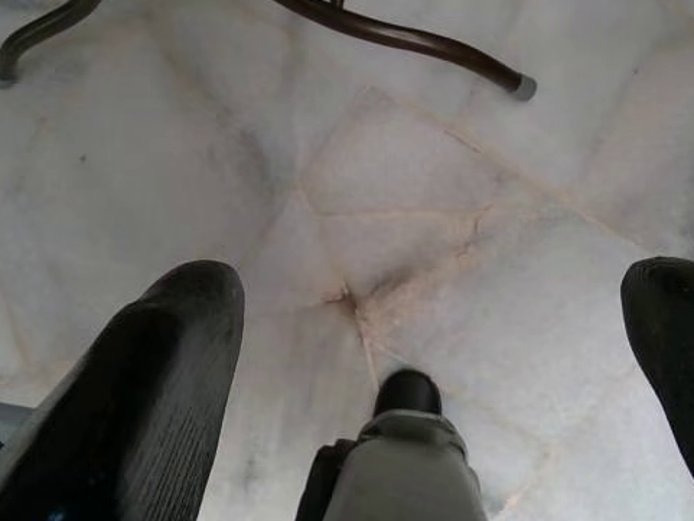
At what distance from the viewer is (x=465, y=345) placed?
0.630m

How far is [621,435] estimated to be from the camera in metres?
0.603

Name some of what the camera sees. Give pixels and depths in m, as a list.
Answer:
- pale floor (370, 145): 0.669 m

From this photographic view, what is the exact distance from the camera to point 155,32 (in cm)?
73.0

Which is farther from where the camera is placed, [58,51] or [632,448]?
[58,51]

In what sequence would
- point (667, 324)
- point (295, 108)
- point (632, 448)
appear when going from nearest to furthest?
point (667, 324), point (632, 448), point (295, 108)

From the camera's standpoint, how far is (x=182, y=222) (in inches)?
27.32

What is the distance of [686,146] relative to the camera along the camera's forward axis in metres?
0.624

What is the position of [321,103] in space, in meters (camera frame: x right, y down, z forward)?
(-0.030, -0.185, 0.683)

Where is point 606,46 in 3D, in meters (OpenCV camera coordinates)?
(0.295, -0.242, 0.647)

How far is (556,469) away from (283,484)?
0.945 feet

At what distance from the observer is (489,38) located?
66.4cm

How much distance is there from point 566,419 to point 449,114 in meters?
0.354

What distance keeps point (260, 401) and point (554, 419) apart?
316 mm

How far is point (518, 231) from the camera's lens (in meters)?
0.635

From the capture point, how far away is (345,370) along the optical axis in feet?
2.114

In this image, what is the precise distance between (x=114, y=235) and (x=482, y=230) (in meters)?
0.434

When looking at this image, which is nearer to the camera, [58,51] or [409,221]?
[409,221]
